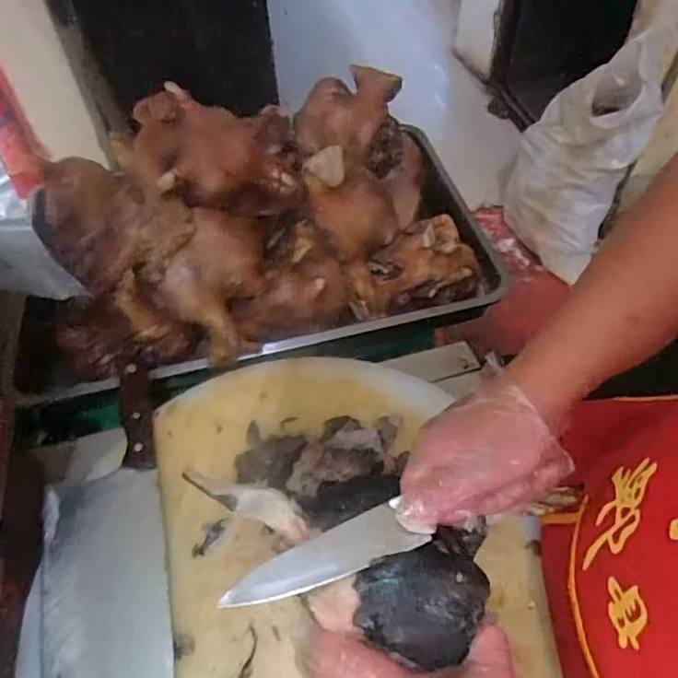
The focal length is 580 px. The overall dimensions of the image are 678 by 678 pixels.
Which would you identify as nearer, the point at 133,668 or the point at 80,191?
the point at 133,668

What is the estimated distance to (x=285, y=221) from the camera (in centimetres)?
70.5

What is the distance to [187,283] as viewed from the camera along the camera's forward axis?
23.80 inches

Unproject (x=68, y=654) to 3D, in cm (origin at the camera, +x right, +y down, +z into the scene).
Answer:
(-20.7, 24.1, 44.1)

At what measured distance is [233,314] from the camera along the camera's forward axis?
656mm

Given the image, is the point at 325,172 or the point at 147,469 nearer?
the point at 147,469

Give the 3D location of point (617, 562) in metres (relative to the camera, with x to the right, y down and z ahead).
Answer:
(0.164, 0.132, 0.340)

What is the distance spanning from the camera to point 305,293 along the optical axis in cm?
64.8

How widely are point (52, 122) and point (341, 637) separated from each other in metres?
1.781

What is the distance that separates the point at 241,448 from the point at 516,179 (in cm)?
133.8

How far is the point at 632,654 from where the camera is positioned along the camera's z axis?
0.313m

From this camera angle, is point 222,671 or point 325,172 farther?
point 325,172

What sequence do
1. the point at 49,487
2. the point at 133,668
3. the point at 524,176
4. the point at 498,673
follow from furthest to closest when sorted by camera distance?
the point at 524,176 → the point at 49,487 → the point at 133,668 → the point at 498,673

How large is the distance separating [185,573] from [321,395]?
8.03 inches

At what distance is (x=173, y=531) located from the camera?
0.505m

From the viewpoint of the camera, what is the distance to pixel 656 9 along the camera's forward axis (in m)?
1.374

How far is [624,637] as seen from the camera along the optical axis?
0.321m

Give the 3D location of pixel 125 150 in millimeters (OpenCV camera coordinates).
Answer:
(-255, -225, 689)

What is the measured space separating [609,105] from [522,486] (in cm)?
140.7

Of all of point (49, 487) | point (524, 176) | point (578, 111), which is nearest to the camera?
point (49, 487)

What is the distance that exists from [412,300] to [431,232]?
0.081 meters

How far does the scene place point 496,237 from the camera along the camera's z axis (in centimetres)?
183.0

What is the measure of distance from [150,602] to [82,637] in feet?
0.176
